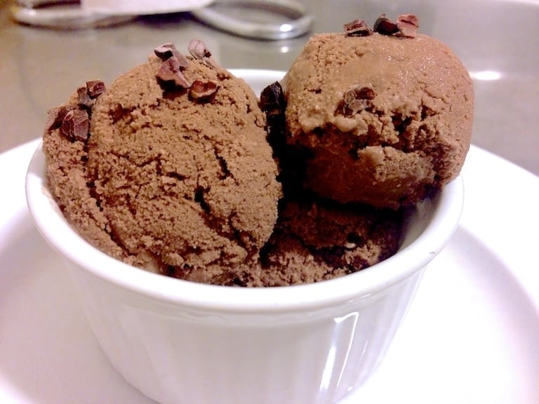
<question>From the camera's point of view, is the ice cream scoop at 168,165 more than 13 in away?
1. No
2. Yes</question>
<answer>1. No</answer>
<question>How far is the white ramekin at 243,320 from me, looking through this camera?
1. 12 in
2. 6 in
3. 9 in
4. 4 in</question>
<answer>2. 6 in</answer>
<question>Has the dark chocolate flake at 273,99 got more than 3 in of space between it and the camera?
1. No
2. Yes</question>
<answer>2. Yes</answer>
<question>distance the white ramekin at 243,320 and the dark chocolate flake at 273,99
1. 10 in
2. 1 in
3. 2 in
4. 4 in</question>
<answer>3. 2 in</answer>
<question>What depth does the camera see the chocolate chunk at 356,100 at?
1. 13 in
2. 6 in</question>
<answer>2. 6 in</answer>
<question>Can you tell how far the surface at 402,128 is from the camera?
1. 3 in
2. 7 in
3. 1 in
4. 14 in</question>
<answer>2. 7 in</answer>
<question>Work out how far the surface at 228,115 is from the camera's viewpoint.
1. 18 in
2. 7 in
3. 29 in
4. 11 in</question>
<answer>2. 7 in</answer>
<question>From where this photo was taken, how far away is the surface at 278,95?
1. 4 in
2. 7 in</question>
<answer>2. 7 in</answer>
